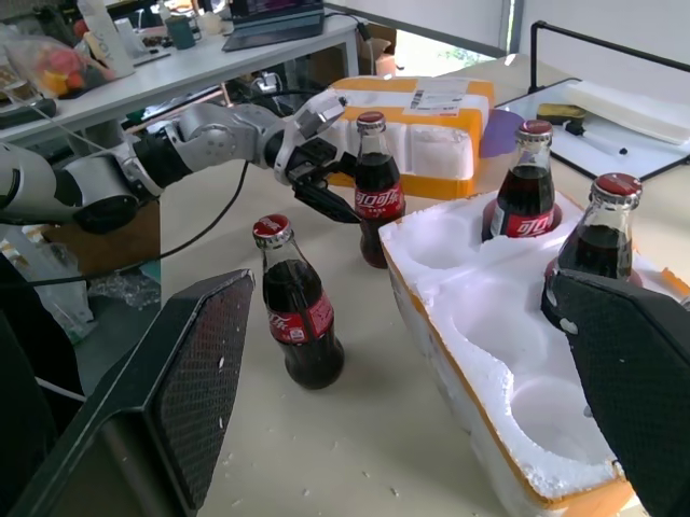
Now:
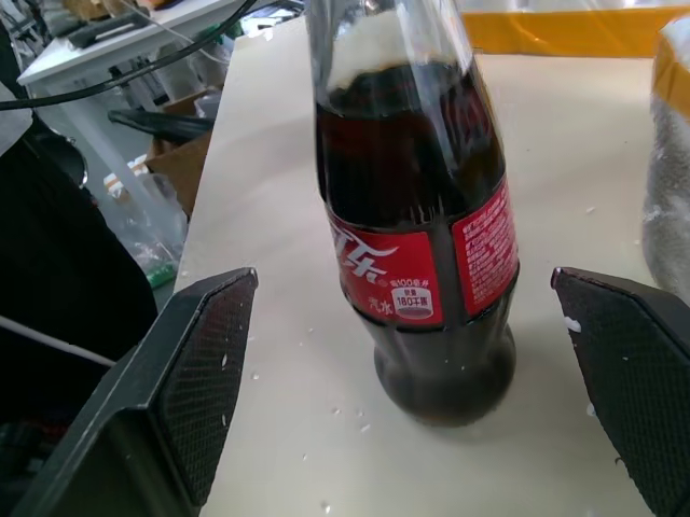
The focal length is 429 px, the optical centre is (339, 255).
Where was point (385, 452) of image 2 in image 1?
[293, 404]
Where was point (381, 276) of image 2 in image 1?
[286, 327]
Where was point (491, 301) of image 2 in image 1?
[323, 331]
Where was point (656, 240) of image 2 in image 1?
[398, 301]
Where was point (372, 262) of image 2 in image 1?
[283, 322]
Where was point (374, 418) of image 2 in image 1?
[287, 391]
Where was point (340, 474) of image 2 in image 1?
[274, 416]
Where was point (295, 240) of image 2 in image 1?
hidden
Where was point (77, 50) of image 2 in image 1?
out of view
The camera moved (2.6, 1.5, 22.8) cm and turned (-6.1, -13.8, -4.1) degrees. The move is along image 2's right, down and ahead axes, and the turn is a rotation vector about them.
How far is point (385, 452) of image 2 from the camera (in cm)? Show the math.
In image 1: (293, 404)
Lens distortion: small
Without the rotation = (293, 404) rotated by (6.1, 13.8, 4.1) degrees = (388, 355)
Disparity in y = 355 - 452 = -97 px
Pixels from centre = 355 - 255 = 100 px
Depth = (focal length · move down - pixels from centre · move ahead) / disparity = (429 · 1.5 - 100 · 22.8) / (-97) = (643.5 - 2280) / (-97) = -1636.5 / (-97) = 16.9 cm
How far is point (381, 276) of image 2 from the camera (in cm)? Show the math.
In image 1: (286, 327)
Lens distortion: small
Without the rotation = (286, 327) rotated by (6.1, 13.8, 4.1) degrees = (387, 280)
Disparity in x = 387 - 381 = 6 px, too small to triangulate
Depth by eye ≈ 11.6 cm
